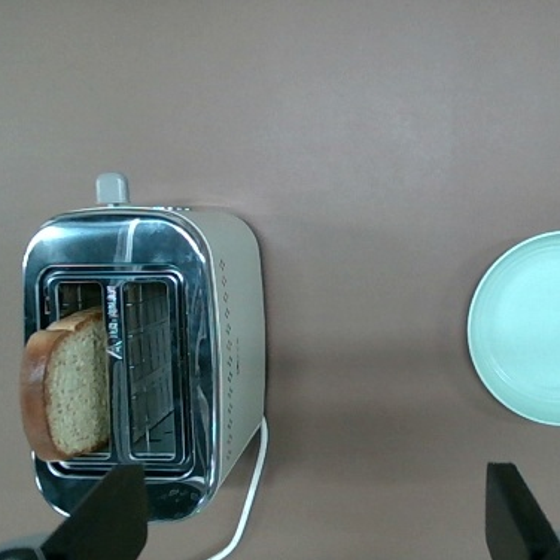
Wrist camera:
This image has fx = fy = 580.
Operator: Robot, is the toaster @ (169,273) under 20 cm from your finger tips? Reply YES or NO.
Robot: NO
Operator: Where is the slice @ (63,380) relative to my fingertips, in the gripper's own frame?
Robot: left: 20.2 cm / down: 5.0 cm / forward: 24.8 cm
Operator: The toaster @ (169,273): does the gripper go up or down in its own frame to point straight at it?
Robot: up
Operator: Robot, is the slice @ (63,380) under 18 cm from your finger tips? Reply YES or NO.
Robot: NO
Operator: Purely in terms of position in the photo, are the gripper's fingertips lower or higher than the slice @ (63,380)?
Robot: lower
